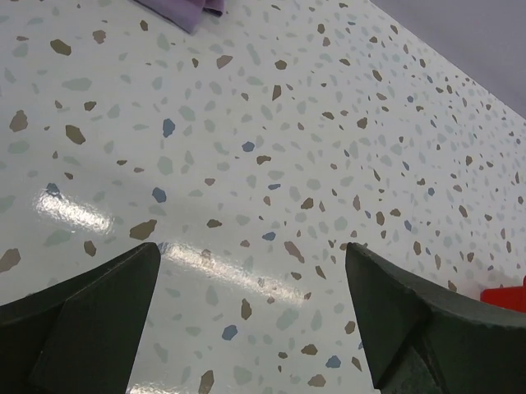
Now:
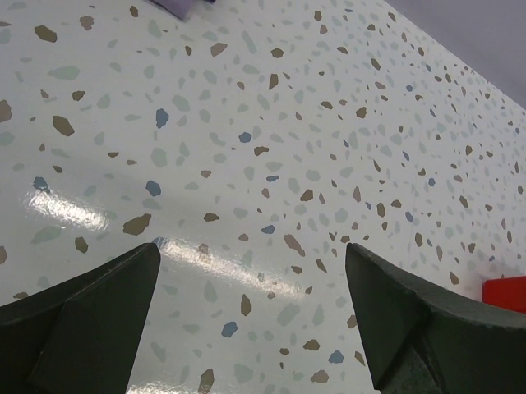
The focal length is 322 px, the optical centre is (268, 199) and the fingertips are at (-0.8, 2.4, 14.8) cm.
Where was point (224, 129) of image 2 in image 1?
[228, 138]
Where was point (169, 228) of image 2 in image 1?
[174, 234]
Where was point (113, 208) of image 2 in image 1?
[120, 213]
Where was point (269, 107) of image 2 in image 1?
[272, 117]
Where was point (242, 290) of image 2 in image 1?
[242, 294]
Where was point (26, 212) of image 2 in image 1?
[39, 216]
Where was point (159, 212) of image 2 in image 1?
[164, 218]
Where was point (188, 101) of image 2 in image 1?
[194, 111]
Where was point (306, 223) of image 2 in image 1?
[306, 231]
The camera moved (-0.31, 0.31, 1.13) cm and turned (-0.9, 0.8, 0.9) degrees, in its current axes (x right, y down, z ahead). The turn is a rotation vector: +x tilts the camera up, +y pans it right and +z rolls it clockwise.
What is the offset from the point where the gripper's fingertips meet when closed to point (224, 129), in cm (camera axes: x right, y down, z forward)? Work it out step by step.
In image 1: (228, 138)
Lens distortion: small
Without the rotation = (228, 138) rotated by (0.9, -0.8, -0.9) degrees = (222, 133)
Parallax in y = 133 - 129 = 4 px, too small to triangulate
Depth ≈ 34.3 cm
Right of the camera = (x - centre x) * depth / focal length = (224 - 268) * 34.3 / 322 = -4.7 cm
Down from the camera = (y - centre y) * depth / focal length = (129 - 199) * 34.3 / 322 = -7.5 cm
Offset = (right, down, depth) - fingertips = (-4.7, -7.5, 34.3) - (-0.8, 2.4, 14.8) = (-3.9, -9.9, 19.5) cm
Between the fingers? no
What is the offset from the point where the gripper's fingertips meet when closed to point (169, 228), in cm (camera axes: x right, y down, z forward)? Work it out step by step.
In image 1: (174, 234)
Lens distortion: small
Without the rotation = (174, 234) rotated by (0.9, -0.8, -0.9) degrees = (170, 231)
Parallax in y = 231 - 228 = 3 px, too small to triangulate
Depth ≈ 29.1 cm
Right of the camera = (x - centre x) * depth / focal length = (169 - 268) * 29.1 / 322 = -8.9 cm
Down from the camera = (y - centre y) * depth / focal length = (228 - 199) * 29.1 / 322 = 2.6 cm
Offset = (right, down, depth) - fingertips = (-8.9, 2.6, 29.1) - (-0.8, 2.4, 14.8) = (-8.1, 0.2, 14.3) cm
Between the fingers? no
